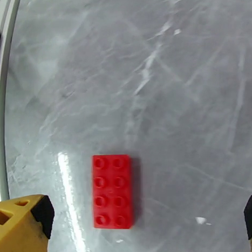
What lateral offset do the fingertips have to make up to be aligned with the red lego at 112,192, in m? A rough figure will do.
Probably 0.03 meters to the left.
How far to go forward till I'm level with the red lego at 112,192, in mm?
Estimated 60 millimeters.
